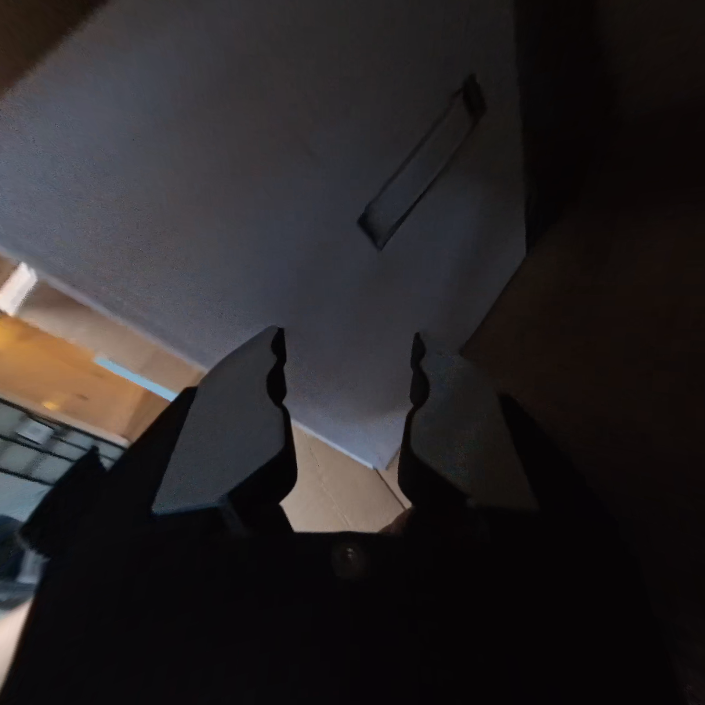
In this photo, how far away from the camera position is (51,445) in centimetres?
288.6

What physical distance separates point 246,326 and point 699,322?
20.1 cm

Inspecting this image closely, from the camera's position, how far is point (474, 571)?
0.156 ft

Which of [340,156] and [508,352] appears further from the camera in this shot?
[508,352]

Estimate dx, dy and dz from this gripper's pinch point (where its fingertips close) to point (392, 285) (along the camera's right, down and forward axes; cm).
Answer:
(2.4, -2.7, 2.0)

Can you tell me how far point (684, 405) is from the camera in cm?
12.0

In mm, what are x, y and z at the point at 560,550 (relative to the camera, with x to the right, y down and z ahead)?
(38, 36, 54)

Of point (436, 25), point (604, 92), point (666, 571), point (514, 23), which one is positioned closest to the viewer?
point (666, 571)

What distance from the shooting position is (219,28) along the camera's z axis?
10.1 cm

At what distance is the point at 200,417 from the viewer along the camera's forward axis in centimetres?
7.9

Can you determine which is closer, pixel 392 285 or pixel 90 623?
pixel 90 623

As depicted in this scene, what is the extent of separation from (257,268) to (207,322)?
3.1cm

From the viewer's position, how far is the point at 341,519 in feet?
0.684

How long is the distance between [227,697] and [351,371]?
133 millimetres

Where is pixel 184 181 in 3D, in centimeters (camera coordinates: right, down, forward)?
(-6.1, -6.2, 10.8)

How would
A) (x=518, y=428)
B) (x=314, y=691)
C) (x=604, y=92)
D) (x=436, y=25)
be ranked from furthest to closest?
1. (x=604, y=92)
2. (x=436, y=25)
3. (x=518, y=428)
4. (x=314, y=691)

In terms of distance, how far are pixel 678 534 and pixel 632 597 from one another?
0.293ft

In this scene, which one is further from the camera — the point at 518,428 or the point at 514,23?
the point at 514,23

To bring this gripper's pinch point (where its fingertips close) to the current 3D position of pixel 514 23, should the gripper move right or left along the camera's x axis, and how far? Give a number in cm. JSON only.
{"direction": "right", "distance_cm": 9.1}

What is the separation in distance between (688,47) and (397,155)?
0.188 meters

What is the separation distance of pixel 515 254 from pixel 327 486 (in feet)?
0.730

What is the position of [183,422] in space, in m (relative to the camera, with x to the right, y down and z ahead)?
(-0.044, 0.018, 0.077)

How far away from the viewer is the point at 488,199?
0.608 feet

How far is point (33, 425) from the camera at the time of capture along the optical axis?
110.27 inches

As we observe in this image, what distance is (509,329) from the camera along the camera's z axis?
19.7 centimetres

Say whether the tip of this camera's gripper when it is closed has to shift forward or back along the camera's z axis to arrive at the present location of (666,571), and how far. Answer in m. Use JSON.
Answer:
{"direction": "back", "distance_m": 0.042}

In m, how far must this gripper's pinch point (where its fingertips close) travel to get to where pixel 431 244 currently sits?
0.075
